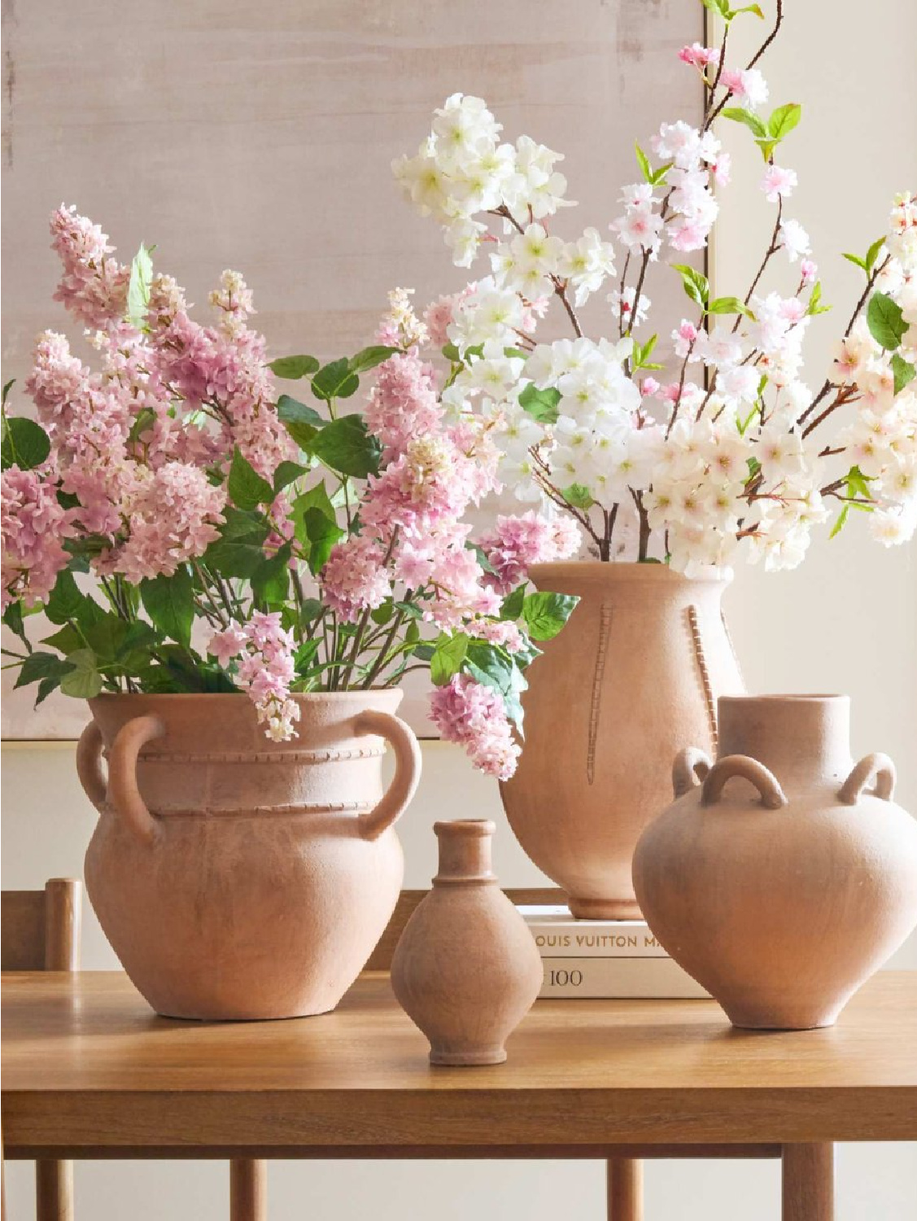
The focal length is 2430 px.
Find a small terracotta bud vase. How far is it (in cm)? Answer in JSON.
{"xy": [465, 956], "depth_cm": 176.1}
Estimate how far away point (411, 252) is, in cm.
285.4
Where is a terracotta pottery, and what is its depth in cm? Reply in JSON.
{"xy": [613, 719], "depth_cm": 210.5}
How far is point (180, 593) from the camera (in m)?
1.888
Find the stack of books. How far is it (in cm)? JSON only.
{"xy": [604, 957], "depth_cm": 208.2}
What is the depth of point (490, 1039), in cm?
177.8
